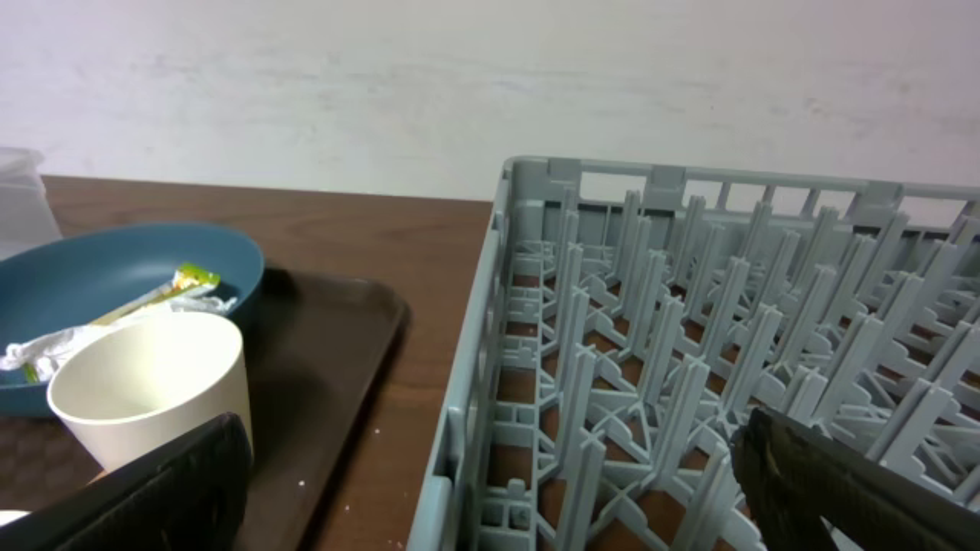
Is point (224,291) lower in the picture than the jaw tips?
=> No.
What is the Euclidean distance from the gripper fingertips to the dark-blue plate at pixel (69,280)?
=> 17.3 inches.
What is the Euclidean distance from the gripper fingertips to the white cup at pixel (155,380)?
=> 9.2 inches.
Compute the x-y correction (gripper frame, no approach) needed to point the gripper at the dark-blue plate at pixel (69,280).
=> 12.9 inches left, then 3.7 inches down.
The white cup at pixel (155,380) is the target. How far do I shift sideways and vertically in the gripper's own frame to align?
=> 6.7 inches left, then 3.3 inches down.
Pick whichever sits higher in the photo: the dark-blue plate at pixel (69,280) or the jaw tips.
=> The dark-blue plate at pixel (69,280).
